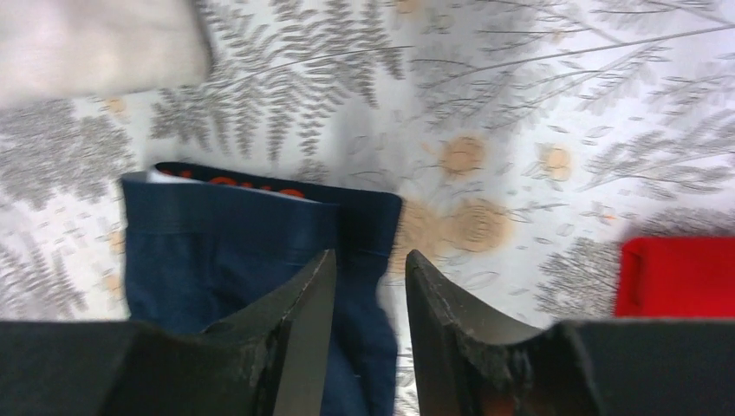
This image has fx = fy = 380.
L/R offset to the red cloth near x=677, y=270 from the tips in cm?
Right: 13.5 cm.
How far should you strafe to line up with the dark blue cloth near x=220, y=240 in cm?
Left: 8.3 cm.
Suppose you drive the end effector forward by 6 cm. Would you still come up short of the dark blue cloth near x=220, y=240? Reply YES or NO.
NO.
